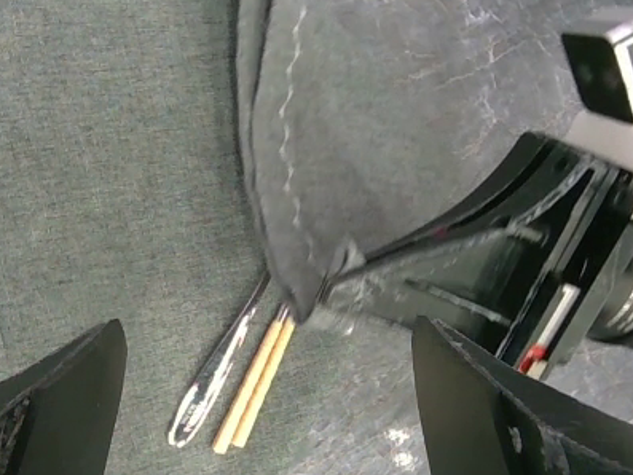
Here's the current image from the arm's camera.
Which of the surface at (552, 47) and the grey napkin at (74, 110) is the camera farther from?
surface at (552, 47)
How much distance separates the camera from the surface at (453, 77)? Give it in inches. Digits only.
17.5
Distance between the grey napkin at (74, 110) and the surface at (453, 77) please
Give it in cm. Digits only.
25.9
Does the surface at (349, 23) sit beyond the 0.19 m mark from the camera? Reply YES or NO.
YES.
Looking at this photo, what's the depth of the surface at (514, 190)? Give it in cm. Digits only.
28.3
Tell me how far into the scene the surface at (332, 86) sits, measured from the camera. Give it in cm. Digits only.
39.5
